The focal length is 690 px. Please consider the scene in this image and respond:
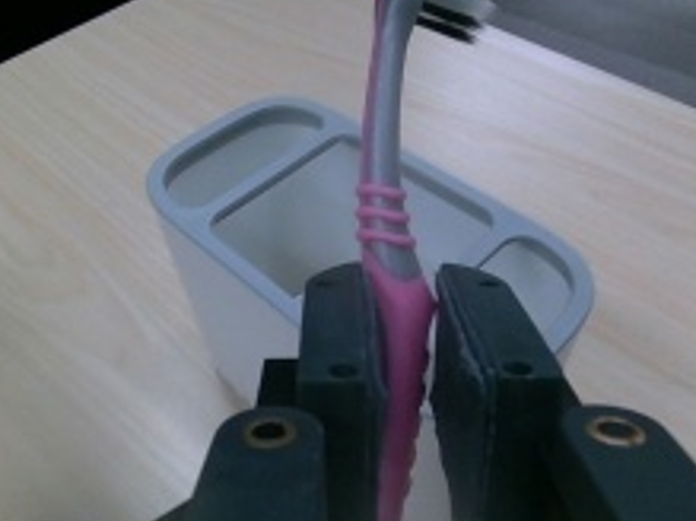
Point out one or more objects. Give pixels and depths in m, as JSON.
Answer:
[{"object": "pink toothbrush", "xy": [395, 243], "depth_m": 0.101}, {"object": "pale grey rectangular holder", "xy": [239, 290], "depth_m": 0.218}]

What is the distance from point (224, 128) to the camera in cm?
26.3

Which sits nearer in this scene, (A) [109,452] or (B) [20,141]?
(A) [109,452]

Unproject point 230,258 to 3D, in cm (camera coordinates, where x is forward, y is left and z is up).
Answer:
(21.6, 3.7, 0.0)

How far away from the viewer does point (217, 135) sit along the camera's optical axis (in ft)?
0.858

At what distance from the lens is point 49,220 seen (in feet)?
1.297

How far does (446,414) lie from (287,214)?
0.199 meters

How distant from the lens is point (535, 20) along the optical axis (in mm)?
1734

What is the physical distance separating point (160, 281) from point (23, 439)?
101 millimetres

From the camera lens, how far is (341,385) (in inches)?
2.99

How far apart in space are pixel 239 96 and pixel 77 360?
22.0 centimetres

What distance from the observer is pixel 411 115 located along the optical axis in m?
0.450

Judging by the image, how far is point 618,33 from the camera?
1608 mm

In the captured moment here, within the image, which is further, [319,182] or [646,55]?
[646,55]

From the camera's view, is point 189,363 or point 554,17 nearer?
point 189,363

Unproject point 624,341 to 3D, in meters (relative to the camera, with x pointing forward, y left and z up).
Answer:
(0.327, -0.130, -0.038)

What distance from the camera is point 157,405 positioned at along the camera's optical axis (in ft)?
1.018

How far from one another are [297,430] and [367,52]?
1.513 ft
